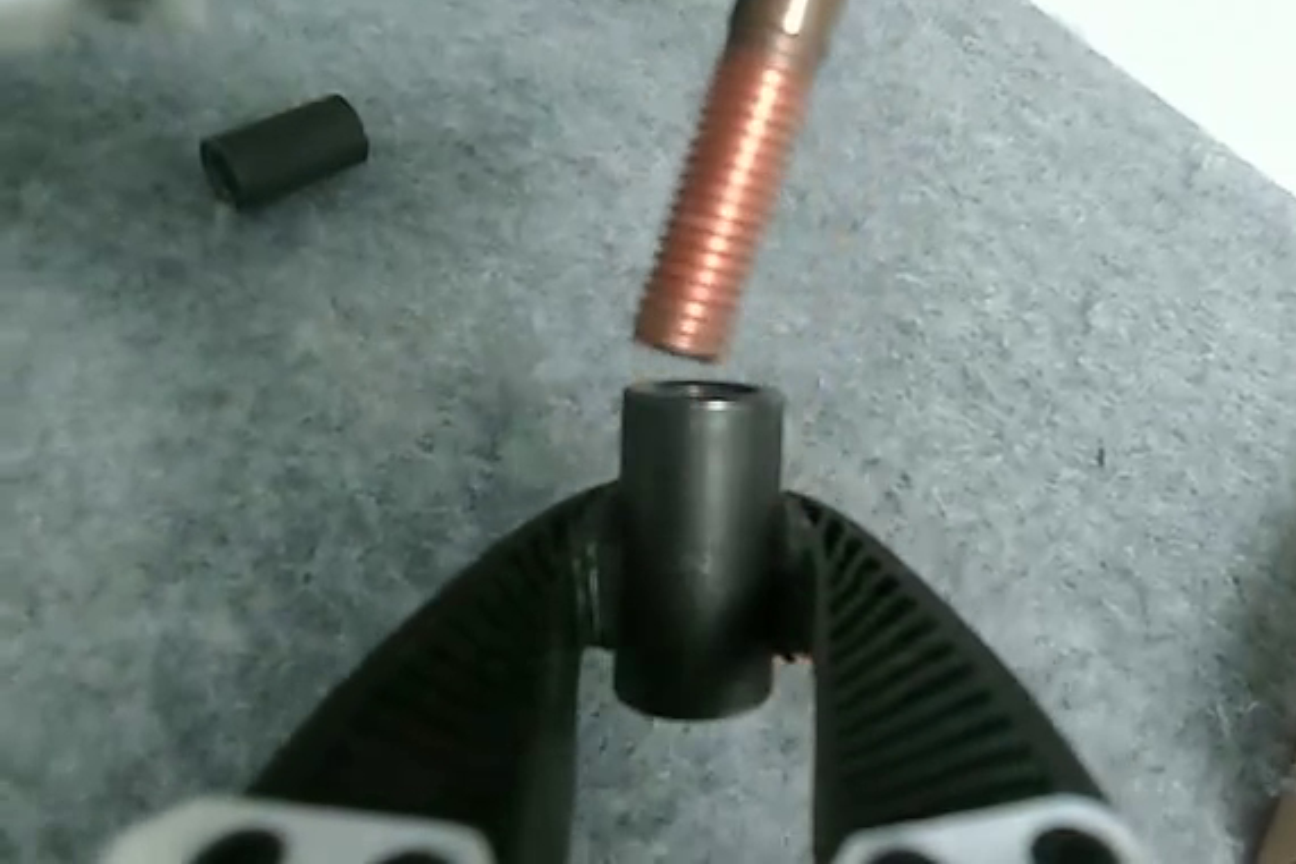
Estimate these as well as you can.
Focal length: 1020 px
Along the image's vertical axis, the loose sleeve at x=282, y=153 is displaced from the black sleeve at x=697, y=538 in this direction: up.
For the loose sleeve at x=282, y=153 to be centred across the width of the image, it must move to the right.
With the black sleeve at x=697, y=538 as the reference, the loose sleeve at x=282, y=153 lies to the left in the picture.
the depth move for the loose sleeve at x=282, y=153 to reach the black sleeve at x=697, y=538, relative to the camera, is closer
